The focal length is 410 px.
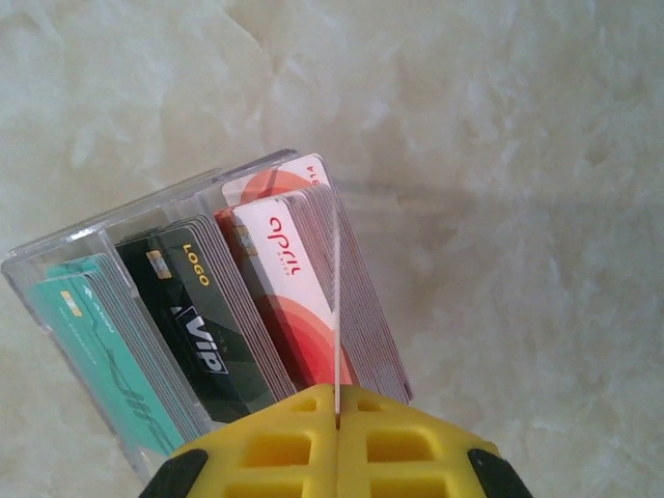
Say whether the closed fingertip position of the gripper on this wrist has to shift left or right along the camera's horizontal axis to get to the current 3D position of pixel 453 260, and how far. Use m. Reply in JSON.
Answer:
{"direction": "right", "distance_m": 0.068}

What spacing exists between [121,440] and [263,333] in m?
0.10

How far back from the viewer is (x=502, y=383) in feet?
0.84

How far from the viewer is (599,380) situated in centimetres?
28.3

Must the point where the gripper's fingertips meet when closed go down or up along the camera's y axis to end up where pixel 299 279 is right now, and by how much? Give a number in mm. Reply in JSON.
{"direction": "up", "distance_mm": 27}

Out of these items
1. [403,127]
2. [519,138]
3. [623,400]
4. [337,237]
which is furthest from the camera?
[623,400]

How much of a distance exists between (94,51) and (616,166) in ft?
0.94

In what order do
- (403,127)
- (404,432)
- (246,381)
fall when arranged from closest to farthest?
(404,432) < (246,381) < (403,127)

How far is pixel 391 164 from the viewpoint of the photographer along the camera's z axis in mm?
207

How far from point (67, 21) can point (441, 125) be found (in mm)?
170

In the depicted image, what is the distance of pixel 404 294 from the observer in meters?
0.22

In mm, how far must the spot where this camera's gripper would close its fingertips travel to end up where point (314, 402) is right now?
13

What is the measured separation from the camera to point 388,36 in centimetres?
19.5

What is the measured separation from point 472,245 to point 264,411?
0.18 m

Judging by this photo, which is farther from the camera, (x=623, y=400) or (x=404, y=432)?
(x=623, y=400)

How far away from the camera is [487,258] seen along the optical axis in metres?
0.23

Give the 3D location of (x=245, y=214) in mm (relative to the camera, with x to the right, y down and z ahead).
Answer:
(-28, -13, 131)

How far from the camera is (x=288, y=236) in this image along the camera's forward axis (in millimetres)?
124

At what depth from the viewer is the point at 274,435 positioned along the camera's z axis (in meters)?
0.07

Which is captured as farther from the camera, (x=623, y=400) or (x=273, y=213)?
(x=623, y=400)

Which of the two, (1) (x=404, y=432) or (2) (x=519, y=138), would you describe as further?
(2) (x=519, y=138)

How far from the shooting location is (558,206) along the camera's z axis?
244 millimetres

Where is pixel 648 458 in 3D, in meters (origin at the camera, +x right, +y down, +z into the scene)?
(0.247, 0.159, 0.315)

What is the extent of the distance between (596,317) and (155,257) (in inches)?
10.78

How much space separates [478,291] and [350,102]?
0.423ft

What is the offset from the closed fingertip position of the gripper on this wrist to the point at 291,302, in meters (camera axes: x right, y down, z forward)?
(-0.014, -0.019, 0.044)

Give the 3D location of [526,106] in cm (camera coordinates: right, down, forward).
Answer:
(10.8, -8.2, 22.4)
